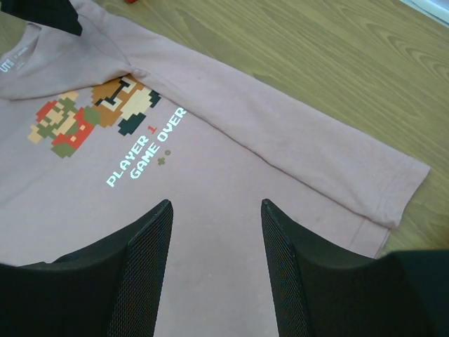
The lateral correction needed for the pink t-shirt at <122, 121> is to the left.
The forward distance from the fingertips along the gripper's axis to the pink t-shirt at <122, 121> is 223 millimetres.
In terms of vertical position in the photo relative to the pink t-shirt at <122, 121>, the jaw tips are further down.
